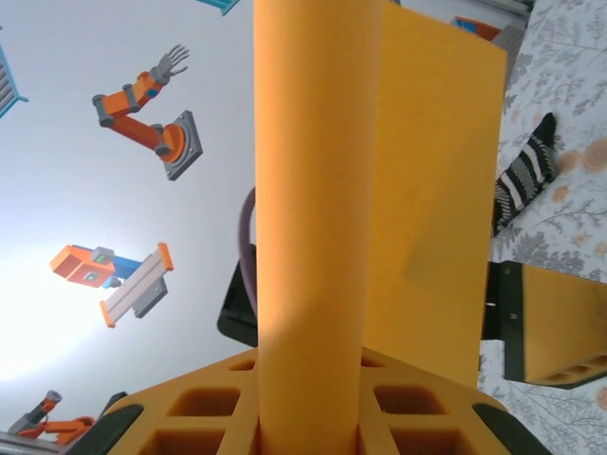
Next: the surface at (440, 75) or the surface at (202, 91), which is closer to the camera? Answer: the surface at (440, 75)
Is the surface at (177, 408) at a shallower depth than the surface at (118, 229)? Answer: yep
depth from camera for the surface at (39, 332) Answer: ~695 millimeters
Range to the surface at (27, 27)? Answer: ~606 millimeters
What's the depth of the surface at (53, 278) in this frame? Answer: ~676 millimeters
Now find how far the surface at (202, 91) is from the surface at (177, 408). Answer: ~650 millimeters
